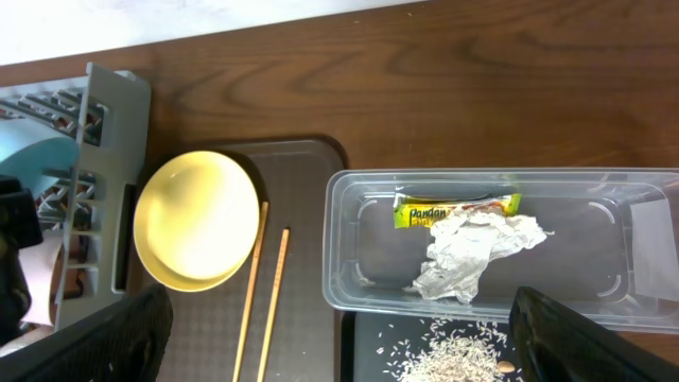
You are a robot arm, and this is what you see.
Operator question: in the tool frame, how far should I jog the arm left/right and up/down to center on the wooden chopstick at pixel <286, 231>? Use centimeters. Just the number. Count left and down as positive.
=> (+6.6, +16.4)
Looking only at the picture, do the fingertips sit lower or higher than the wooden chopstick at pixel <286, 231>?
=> lower
